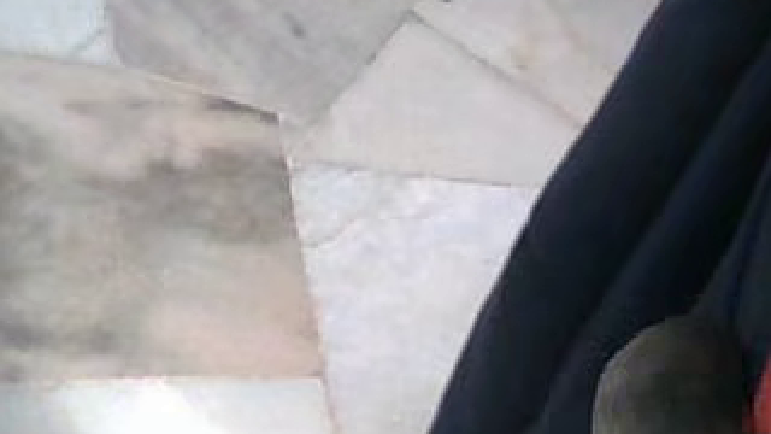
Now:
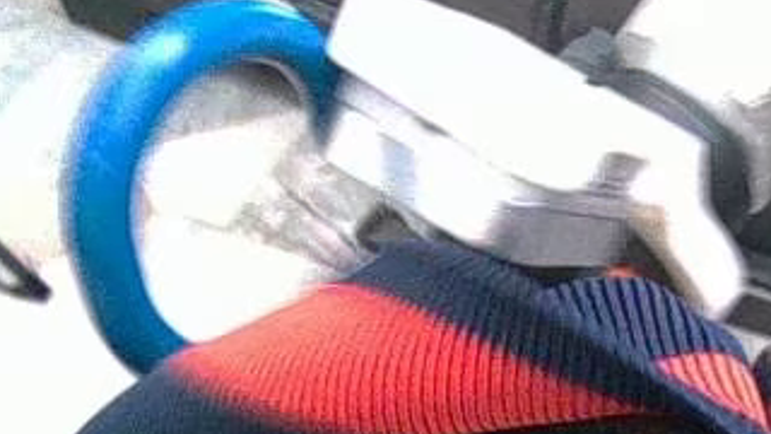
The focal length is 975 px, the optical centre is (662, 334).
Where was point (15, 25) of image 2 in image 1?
out of view
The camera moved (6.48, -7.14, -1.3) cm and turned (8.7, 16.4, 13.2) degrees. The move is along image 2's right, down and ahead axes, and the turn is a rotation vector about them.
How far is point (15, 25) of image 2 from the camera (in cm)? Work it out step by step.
In image 1: out of view, so can't triangulate
Depth by eye ≈ 115.3 cm
